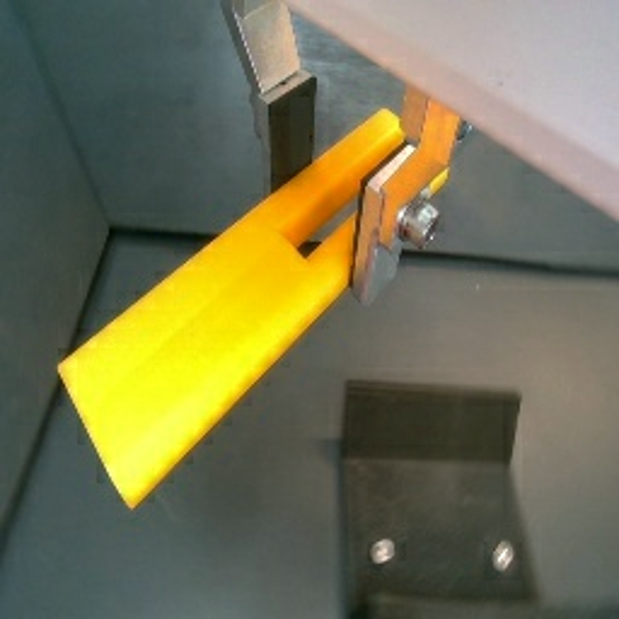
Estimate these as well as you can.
The surface at (194, 245) is less than 0.2 metres from camera, true? Return a boolean. False
Estimate the camera's range to the surface at (356, 238). (in metres) Reply in plain English. About 0.129 metres from the camera.
What's farther from the viewpoint: the surface at (27, 470) or the surface at (308, 124)? Reply in plain English. Farther: the surface at (27, 470)
Say the depth of the surface at (102, 255). (in metres) Reply in plain English. It's 0.334 metres away.
Taking depth into account, what's the distance between the surface at (27, 470) and the surface at (308, 124)? (in metres) Reply in plain English. 0.244 metres or so.
i need the depth for the surface at (42, 276)
(in metres) Reply in plain English. It's about 0.279 metres away.
Checking: how far is the surface at (194, 226) from my camera right now? (in metres) Reply in plain English. It's roughly 0.341 metres from the lens.
